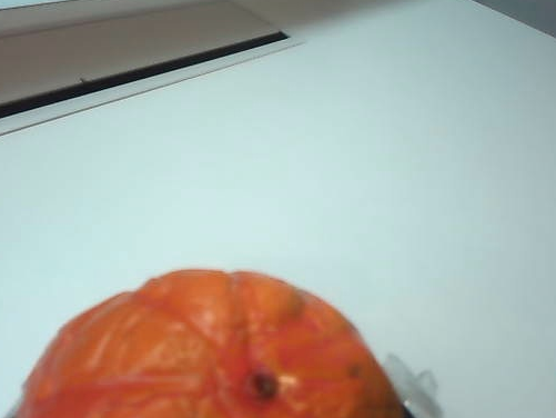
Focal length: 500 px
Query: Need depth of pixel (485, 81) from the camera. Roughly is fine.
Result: Depth: 59 cm.
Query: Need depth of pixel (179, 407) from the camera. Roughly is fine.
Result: Depth: 7 cm.
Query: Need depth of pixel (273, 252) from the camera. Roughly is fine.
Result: Depth: 28 cm.
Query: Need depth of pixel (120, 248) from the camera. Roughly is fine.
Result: Depth: 25 cm.
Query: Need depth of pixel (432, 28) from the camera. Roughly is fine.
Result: Depth: 69 cm.
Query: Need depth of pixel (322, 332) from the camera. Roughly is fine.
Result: Depth: 9 cm.
